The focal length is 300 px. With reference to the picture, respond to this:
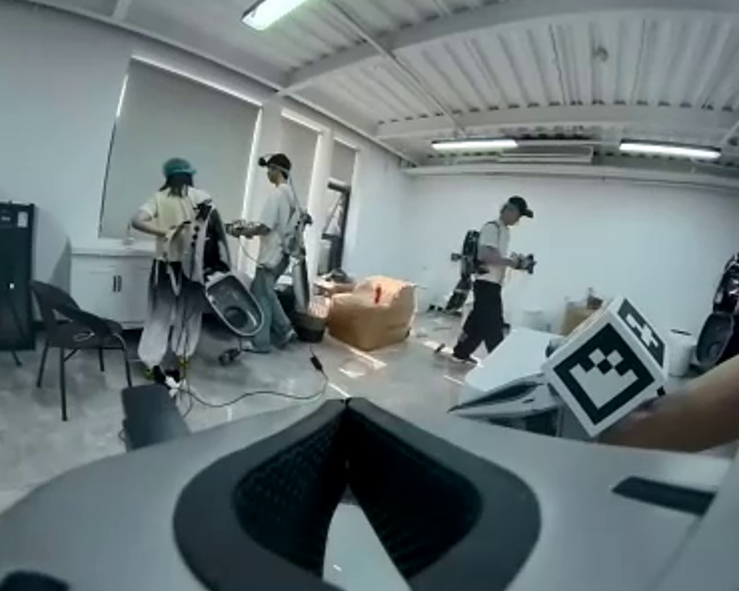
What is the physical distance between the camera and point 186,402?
1.592 m

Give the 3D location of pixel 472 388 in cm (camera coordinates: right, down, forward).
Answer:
(43.8, 39.9, 125.8)

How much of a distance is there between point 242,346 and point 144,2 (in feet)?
10.189

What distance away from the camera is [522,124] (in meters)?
2.943

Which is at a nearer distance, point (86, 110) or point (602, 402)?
point (602, 402)

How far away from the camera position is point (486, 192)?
14.670ft

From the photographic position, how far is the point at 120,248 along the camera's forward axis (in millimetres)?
1819

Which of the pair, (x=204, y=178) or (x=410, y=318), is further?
(x=410, y=318)

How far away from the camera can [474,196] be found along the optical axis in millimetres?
4576

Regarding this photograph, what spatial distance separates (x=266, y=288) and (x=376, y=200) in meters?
2.869

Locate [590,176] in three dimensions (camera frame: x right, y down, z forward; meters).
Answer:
(3.203, -1.598, 3.645)

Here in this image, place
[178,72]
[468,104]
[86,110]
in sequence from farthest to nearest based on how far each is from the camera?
[468,104] → [178,72] → [86,110]

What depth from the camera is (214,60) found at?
89.18 inches

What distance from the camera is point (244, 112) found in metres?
2.791

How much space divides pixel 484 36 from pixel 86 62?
3.329m

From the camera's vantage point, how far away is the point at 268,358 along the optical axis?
2448 mm

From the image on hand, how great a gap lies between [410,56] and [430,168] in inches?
93.22

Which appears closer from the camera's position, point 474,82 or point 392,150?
point 474,82

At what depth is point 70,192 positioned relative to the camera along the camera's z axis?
1.670m

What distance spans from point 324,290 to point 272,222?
130.1 centimetres

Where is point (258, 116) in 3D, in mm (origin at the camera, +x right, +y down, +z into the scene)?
(-1256, -2047, 2940)

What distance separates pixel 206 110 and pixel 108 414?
2839 mm

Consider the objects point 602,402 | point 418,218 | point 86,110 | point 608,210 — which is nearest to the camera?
point 602,402
